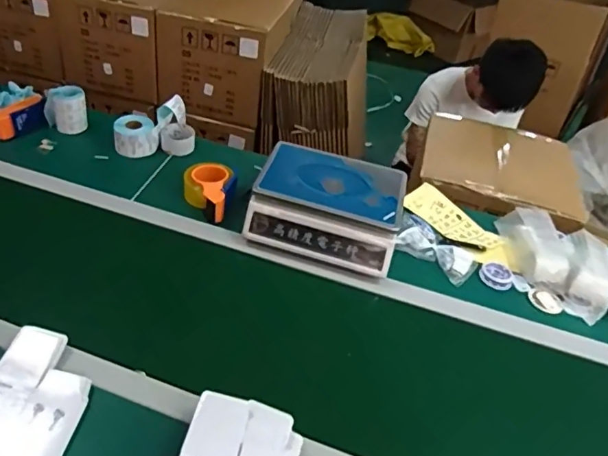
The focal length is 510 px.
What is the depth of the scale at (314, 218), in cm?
101.6
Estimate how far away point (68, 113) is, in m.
1.249
